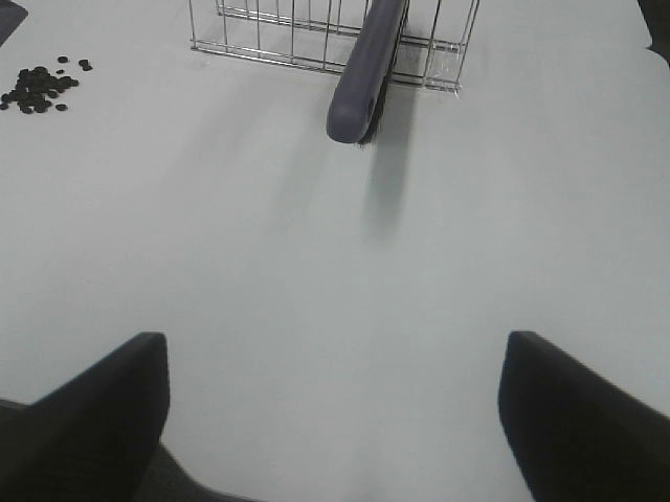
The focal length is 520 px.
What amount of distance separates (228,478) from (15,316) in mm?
190

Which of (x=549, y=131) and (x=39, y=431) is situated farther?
(x=549, y=131)

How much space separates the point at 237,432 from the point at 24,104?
381mm

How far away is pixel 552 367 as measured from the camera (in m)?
0.099

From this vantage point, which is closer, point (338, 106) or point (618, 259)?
point (338, 106)

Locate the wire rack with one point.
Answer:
(314,38)

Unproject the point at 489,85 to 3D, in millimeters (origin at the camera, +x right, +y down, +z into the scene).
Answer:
(171, -164, 584)

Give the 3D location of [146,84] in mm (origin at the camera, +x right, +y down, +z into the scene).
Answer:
(-193, -152, 537)

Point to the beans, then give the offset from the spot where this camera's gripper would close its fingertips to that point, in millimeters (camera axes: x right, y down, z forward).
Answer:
(40, 88), offset (-289, -173, 398)

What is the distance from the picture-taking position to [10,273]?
0.387m

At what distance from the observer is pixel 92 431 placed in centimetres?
8.5

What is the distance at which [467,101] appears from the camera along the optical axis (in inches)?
22.11

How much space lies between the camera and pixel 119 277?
39.2 centimetres

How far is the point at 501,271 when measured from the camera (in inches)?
16.59

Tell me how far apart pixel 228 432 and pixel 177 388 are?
4.6cm

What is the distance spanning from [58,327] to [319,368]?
0.598 ft

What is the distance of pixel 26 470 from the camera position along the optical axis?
67mm

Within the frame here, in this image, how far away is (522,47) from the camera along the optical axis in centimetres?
63.7

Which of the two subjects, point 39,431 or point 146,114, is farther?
point 146,114
